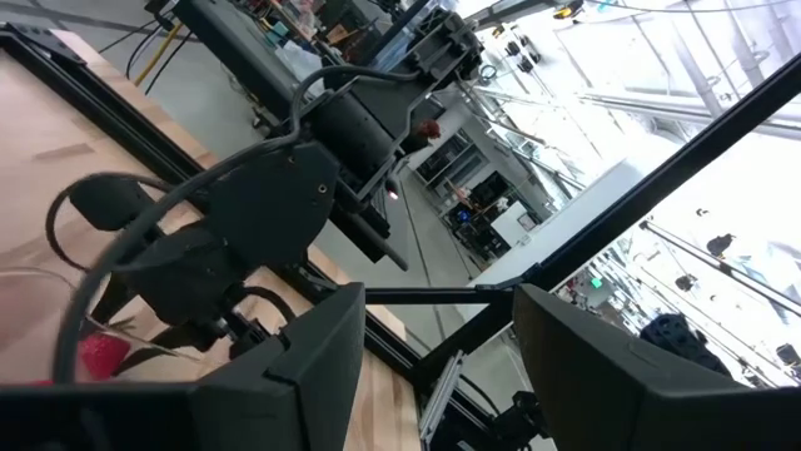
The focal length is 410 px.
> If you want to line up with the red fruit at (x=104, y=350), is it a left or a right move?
From what I can see, left.
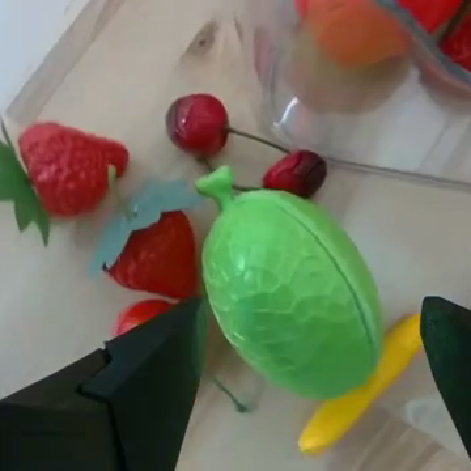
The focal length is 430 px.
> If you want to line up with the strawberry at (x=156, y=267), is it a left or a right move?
From what I can see, left.
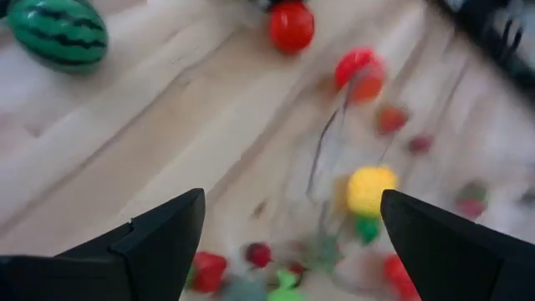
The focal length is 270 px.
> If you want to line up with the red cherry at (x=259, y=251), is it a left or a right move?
From what I can see, left.
